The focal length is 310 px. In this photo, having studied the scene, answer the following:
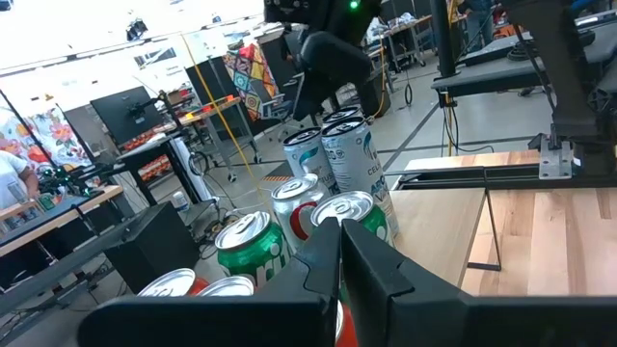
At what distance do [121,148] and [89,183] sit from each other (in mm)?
435

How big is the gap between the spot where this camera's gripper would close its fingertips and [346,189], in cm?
27.2

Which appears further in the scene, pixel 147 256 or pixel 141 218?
pixel 141 218

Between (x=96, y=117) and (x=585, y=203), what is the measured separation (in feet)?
10.48

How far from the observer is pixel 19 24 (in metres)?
3.70

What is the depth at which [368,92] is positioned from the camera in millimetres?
4307

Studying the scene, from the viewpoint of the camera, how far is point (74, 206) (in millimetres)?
2185

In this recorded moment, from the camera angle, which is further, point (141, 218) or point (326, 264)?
point (141, 218)

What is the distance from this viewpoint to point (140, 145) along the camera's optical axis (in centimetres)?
303.6

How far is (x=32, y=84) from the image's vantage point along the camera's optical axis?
12.395 ft

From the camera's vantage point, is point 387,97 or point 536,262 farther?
point 387,97

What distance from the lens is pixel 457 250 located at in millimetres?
339

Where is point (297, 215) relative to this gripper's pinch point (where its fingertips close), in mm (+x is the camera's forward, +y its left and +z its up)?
(209, 24, -21)

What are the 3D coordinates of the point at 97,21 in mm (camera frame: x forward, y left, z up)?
(4332, 2996, 2171)

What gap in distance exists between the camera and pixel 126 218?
253.1cm

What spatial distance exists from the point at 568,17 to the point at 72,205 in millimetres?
2750

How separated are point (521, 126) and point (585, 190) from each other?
2556 millimetres

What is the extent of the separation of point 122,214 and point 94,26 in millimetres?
3333

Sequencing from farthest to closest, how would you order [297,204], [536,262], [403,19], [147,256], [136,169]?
[403,19] > [136,169] > [147,256] > [536,262] > [297,204]

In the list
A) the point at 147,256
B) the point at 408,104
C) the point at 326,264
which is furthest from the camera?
the point at 408,104

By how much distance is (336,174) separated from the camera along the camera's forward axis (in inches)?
14.86

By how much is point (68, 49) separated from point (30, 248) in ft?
9.61

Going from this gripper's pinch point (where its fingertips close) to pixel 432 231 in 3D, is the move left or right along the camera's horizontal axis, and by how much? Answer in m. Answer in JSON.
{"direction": "right", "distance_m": 0.138}

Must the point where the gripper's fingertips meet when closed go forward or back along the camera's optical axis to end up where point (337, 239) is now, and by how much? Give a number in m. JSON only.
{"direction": "back", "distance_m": 0.024}

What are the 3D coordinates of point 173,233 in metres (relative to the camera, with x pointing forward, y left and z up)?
(2.389, 1.062, -0.441)

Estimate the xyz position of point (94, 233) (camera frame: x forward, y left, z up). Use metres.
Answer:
(2.452, 1.716, -0.456)

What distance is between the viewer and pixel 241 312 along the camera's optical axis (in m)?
0.03
